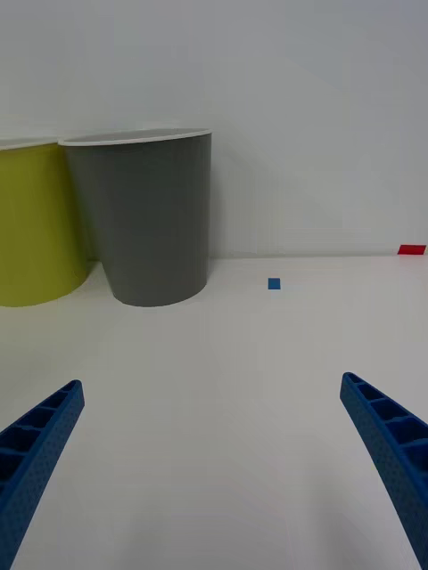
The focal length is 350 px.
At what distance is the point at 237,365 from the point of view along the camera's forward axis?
0.397 metres

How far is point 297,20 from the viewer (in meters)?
0.475

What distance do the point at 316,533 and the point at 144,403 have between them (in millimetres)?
196

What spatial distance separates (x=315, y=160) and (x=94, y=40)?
39.2cm

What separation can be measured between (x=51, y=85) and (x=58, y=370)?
1.549ft

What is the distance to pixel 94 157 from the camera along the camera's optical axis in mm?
431

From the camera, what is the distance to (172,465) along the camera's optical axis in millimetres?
294

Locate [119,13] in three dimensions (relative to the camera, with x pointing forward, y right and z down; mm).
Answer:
(513, -135, -407)

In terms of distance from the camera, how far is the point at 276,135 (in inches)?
21.73

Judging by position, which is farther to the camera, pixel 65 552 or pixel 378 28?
pixel 378 28

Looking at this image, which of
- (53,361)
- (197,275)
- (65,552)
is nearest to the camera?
(65,552)

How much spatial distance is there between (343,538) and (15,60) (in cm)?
75.5

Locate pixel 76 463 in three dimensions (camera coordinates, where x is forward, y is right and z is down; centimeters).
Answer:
(30.8, -11.9, 15.6)

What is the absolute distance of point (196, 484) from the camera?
0.907ft

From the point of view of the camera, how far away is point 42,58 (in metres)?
0.560

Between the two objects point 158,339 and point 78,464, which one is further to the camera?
point 158,339

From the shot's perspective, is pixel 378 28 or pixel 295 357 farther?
pixel 378 28

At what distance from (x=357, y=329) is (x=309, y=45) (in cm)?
39.8

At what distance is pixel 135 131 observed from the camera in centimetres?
58.9

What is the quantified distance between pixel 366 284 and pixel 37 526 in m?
0.492

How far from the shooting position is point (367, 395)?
138 mm

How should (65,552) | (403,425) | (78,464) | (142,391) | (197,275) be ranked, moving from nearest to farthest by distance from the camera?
1. (403,425)
2. (65,552)
3. (78,464)
4. (142,391)
5. (197,275)

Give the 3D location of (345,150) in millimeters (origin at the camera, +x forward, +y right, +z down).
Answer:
(542, 211, -213)
